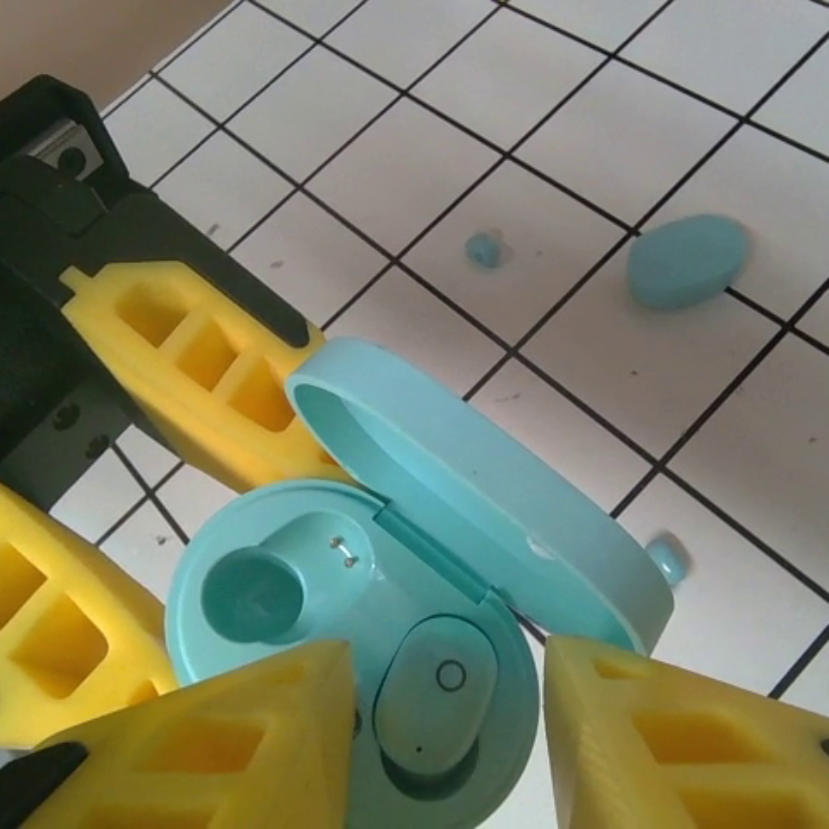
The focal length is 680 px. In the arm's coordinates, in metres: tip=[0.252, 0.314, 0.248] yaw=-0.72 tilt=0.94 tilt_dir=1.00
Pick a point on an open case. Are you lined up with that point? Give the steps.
Open case: at (479, 486)
Going straight down, the gripper lands at: (458, 677)
Offset right in the picture ≈ 0.008 m
Offset up in the picture ≈ 0.019 m
Picture right, in the arm's axes = (cos(yaw), sin(yaw)) = (cos(-0.72), sin(-0.72)) = (0.752, -0.659)
Picture up, in the arm's axes = (-sin(yaw), cos(yaw)) = (0.659, 0.752)
Move = offset right × picture right + offset up × picture up = 0.008 × (0.752, -0.659) + 0.019 × (0.659, 0.752) = (0.019, 0.009) m
Target = tip + move = (0.252, 0.314) + (0.019, 0.009) = (0.271, 0.323) m
Distance to move = √(0.019² + 0.009²) = 0.021 m
Lined up (within 0.02 m)? 0.021 ≥ 0.02, so no
